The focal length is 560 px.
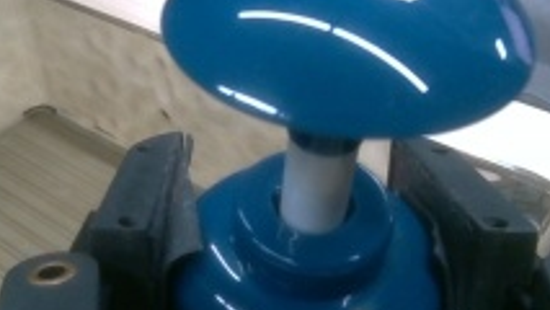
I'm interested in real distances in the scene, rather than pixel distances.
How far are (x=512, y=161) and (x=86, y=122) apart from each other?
0.230m

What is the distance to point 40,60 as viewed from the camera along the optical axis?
0.289 meters

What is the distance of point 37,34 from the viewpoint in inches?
10.94

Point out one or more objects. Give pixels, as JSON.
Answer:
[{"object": "pump bottle", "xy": [339, 140]}]

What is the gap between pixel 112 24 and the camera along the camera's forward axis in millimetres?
246

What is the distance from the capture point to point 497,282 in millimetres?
74

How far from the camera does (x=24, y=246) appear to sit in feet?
0.791

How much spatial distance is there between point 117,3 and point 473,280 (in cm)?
39.5

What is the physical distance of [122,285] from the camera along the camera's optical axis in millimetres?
70

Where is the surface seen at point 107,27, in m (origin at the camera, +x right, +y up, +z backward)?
(-0.077, 0.058, -0.249)

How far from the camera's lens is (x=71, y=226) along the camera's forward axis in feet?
0.825

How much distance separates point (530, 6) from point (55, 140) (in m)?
1.956

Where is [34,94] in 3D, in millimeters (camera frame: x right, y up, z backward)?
(-134, 34, -302)

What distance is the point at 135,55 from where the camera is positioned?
250 millimetres

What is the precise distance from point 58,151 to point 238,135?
107 mm
